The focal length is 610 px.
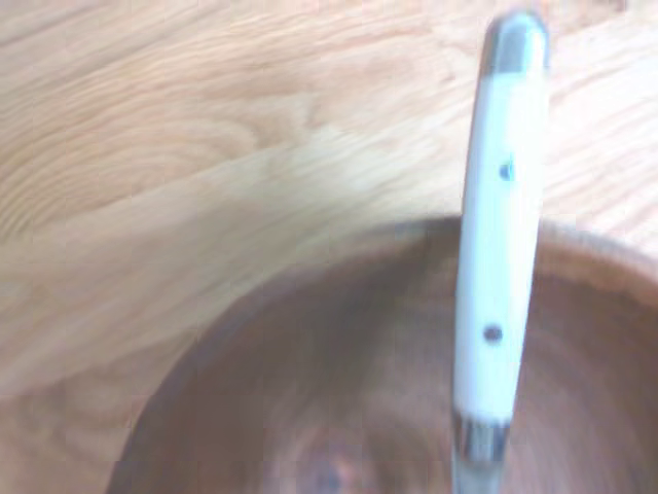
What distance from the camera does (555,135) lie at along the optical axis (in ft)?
0.742

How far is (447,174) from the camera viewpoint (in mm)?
227

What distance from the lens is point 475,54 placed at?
234 millimetres

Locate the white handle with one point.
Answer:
[499, 258]

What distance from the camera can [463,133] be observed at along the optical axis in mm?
229
